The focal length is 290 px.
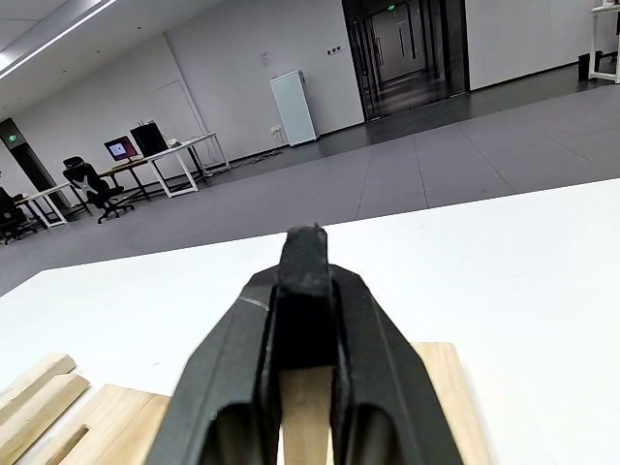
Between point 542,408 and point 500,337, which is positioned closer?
point 542,408

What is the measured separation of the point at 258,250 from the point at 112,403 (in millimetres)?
262

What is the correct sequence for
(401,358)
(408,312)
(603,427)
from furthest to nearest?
1. (408,312)
2. (603,427)
3. (401,358)

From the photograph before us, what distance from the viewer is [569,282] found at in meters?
0.226

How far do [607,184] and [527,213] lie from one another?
98mm

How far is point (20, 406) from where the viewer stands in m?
0.270

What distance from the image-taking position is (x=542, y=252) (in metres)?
0.263

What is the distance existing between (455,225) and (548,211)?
0.294 ft

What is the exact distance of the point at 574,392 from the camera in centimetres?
15.8

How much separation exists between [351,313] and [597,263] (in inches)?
10.74

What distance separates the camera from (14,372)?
0.347 m

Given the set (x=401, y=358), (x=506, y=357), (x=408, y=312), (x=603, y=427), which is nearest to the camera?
(x=401, y=358)

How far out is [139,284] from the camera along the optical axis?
18.56 inches

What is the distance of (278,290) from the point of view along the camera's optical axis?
6.8 centimetres

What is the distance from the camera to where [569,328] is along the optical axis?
0.631 feet

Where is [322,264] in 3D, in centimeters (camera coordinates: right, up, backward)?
(0.3, -0.4, -7.5)

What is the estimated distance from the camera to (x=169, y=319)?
0.354 metres

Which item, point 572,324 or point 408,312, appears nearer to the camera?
point 572,324

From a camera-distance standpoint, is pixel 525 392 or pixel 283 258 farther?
pixel 525 392

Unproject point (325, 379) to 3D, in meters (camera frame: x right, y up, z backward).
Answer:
(0.004, -0.030, -0.069)

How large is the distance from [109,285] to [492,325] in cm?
55.3

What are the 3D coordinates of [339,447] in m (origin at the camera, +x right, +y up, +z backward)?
(0.006, -0.040, -0.061)

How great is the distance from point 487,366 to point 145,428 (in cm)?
22.7
